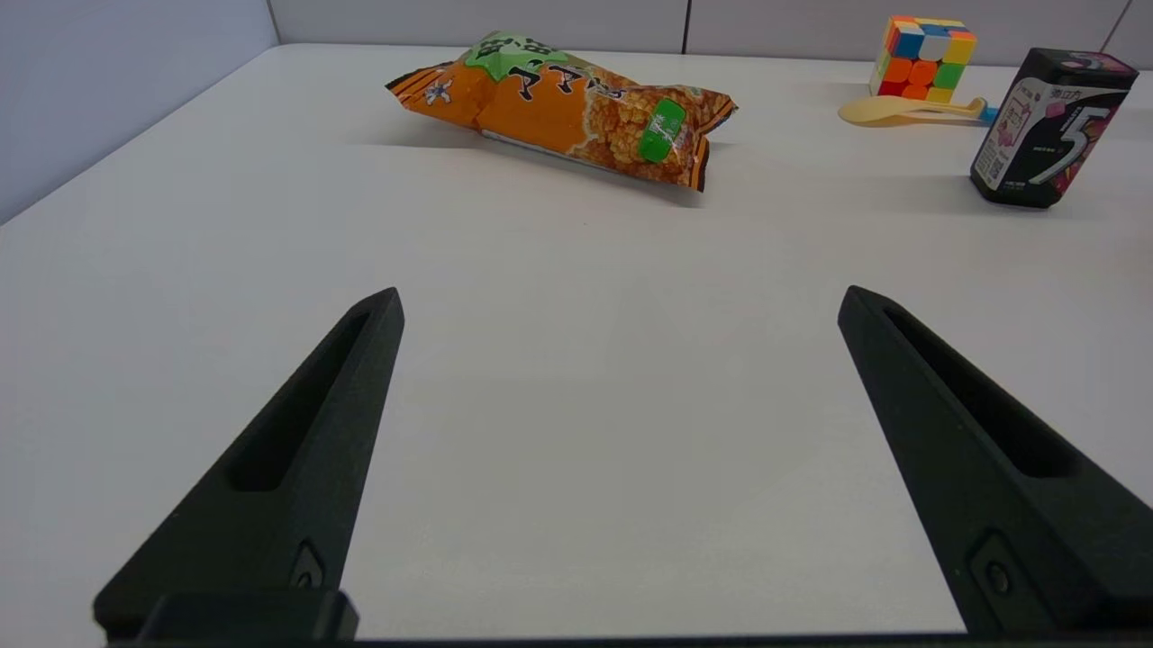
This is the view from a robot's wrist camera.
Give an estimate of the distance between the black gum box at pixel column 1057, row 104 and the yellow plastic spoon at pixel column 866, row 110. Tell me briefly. Roughly 16.0 centimeters.
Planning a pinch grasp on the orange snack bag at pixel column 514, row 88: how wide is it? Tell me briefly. Close to 6.5 centimeters.
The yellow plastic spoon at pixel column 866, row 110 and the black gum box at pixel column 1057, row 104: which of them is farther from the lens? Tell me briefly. The yellow plastic spoon, by depth.
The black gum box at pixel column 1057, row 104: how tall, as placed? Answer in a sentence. I'd say 8.1 centimeters.
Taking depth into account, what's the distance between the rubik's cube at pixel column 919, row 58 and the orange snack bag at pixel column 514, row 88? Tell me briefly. 32.1 centimeters
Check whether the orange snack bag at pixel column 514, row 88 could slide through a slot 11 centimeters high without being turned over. Yes
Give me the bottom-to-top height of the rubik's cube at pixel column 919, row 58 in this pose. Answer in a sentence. It stands 5.9 centimeters high.
